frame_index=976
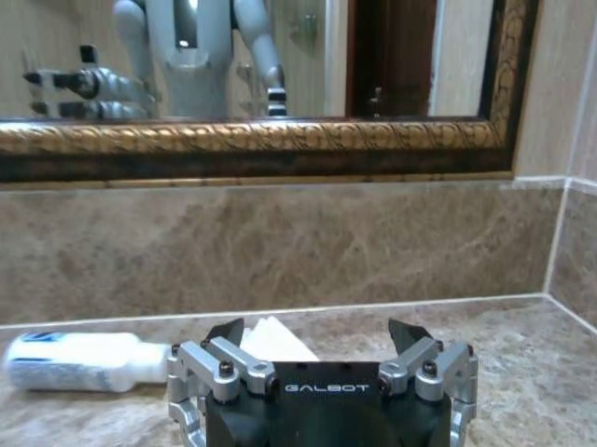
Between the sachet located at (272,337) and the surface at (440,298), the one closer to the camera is the sachet located at (272,337).
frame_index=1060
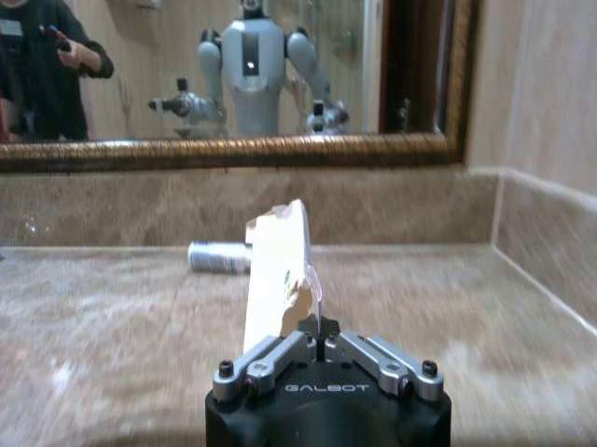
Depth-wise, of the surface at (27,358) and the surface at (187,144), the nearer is the surface at (27,358).
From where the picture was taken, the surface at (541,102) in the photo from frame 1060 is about 0.518 m away.
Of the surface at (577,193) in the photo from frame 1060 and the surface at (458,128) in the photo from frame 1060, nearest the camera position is the surface at (577,193) in the photo from frame 1060.
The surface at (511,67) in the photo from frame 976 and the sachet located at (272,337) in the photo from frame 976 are 0.342 m apart.
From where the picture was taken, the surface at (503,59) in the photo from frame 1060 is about 0.577 m away.
